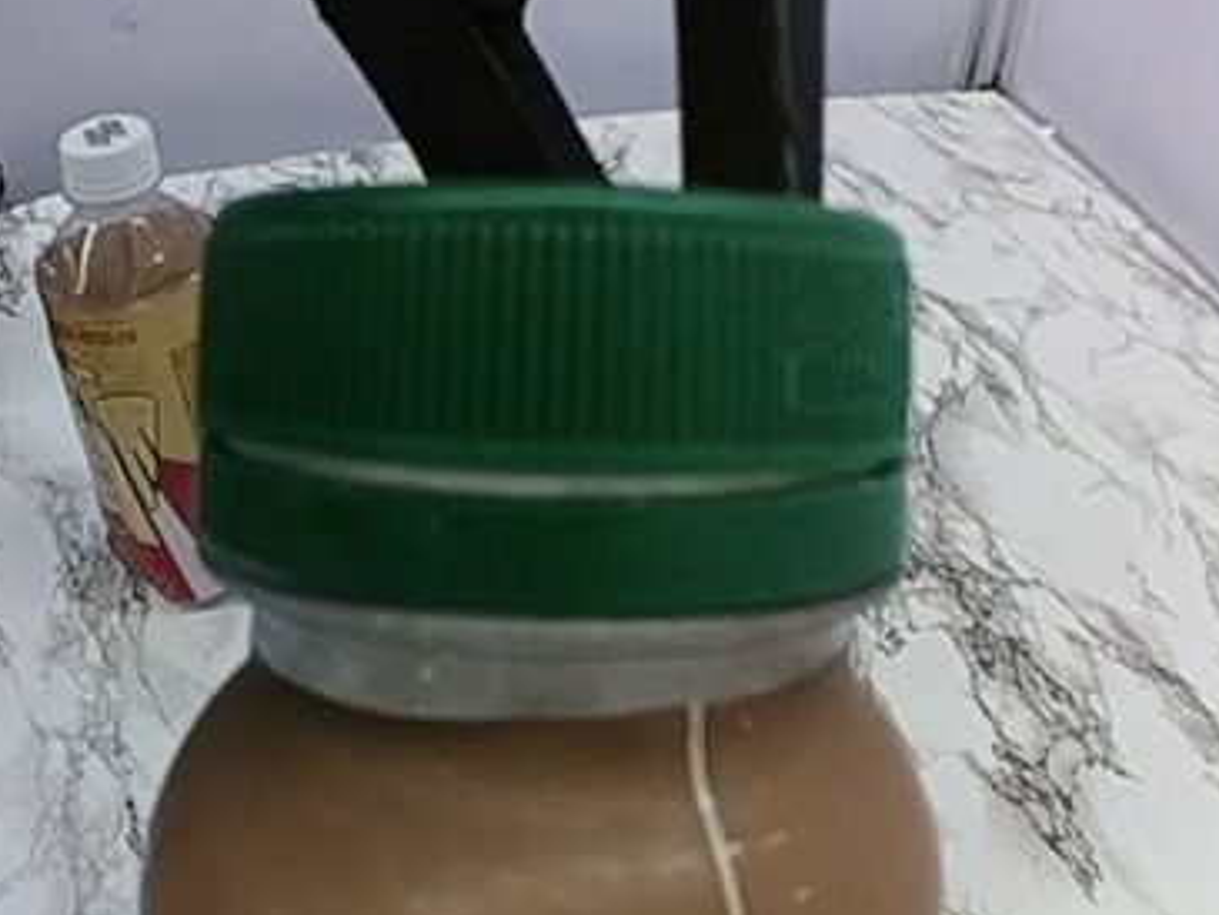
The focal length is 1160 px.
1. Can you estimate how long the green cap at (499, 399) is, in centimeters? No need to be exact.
4
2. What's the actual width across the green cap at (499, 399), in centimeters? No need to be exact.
2
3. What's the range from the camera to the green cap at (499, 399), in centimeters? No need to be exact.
5
